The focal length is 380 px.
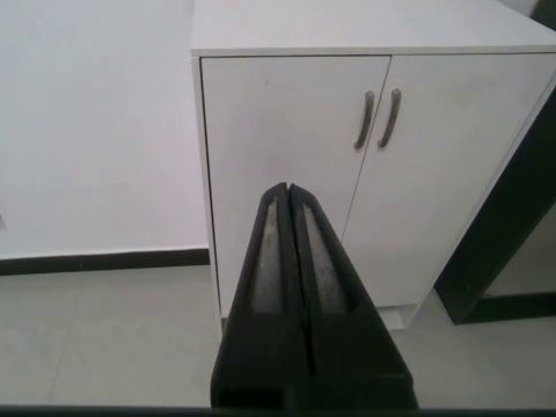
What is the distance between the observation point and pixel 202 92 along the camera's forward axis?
0.442m

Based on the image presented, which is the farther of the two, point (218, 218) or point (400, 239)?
point (400, 239)

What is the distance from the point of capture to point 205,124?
47.1 centimetres

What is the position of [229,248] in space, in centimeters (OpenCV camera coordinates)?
(-8.4, 6.9, 65.1)

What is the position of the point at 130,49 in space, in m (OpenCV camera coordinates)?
(-0.259, -0.279, 0.654)

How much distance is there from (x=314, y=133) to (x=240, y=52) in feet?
0.491

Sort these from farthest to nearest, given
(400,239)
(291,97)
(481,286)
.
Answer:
1. (481,286)
2. (400,239)
3. (291,97)

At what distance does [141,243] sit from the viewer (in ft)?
3.275

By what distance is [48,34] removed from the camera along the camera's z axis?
61.6 centimetres

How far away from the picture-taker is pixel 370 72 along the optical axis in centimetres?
46.8

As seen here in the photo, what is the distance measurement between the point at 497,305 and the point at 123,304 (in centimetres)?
95.6

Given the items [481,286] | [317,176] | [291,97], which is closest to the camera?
[291,97]

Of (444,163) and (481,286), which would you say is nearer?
(444,163)

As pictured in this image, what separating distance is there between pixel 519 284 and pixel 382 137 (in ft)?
2.046

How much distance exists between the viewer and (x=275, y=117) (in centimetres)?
48.7

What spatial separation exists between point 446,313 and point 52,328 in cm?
102.6

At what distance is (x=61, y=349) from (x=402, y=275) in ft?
2.656

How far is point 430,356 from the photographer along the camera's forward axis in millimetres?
960

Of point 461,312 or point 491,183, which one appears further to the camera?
point 461,312

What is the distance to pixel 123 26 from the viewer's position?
62.7cm

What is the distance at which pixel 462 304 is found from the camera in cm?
96.8

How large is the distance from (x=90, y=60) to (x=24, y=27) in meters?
0.107

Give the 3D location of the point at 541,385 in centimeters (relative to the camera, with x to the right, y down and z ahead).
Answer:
(63.1, 42.5, 93.8)
